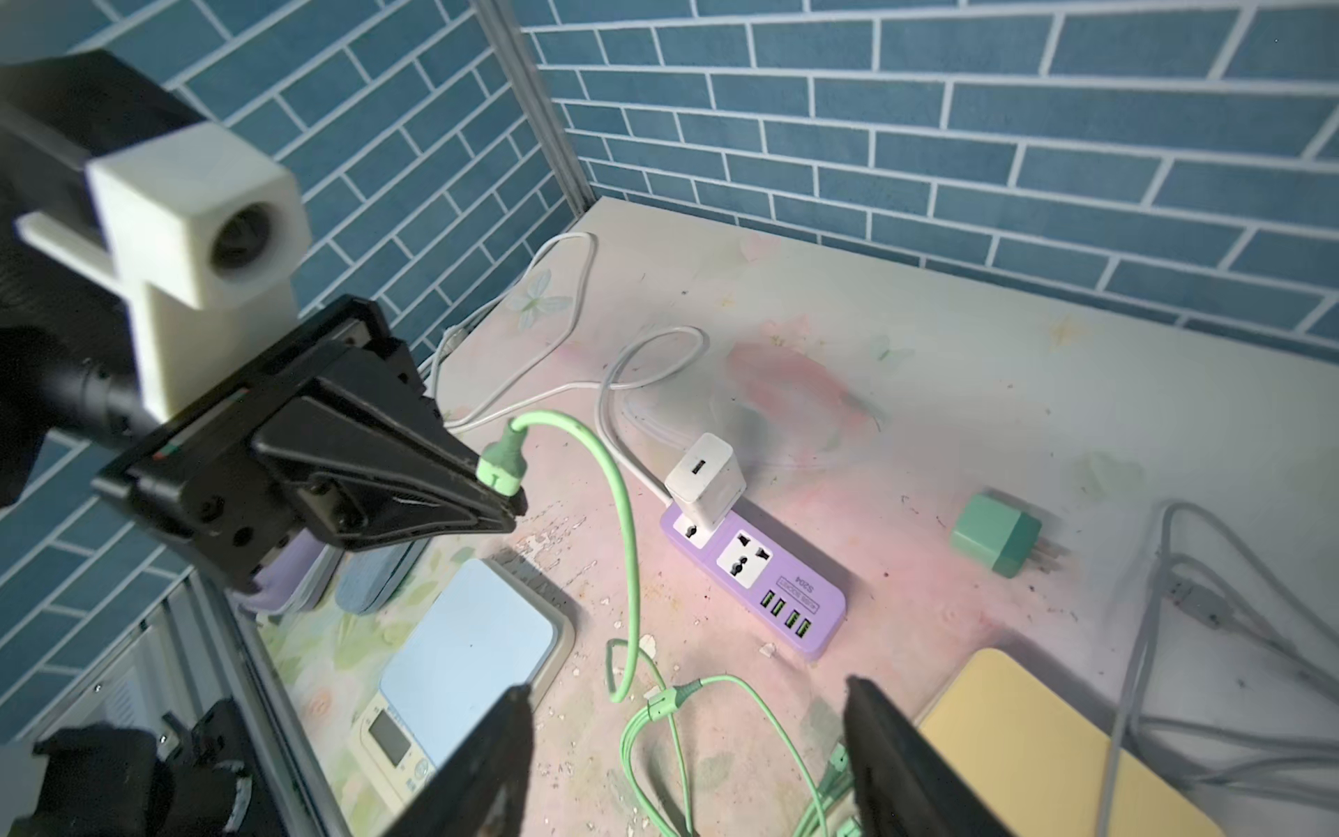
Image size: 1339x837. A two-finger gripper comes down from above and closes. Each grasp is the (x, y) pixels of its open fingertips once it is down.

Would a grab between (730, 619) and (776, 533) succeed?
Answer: Yes

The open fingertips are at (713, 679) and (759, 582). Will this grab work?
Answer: No

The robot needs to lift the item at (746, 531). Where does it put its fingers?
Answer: [[720, 607], [774, 534]]

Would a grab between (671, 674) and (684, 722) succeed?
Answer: Yes

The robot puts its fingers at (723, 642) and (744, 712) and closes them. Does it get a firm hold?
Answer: No

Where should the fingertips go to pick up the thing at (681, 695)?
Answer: [[665, 674], [679, 727]]

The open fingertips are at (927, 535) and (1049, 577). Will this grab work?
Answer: Yes

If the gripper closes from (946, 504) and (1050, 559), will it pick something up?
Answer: Yes

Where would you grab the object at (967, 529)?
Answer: [[942, 516], [1042, 565]]

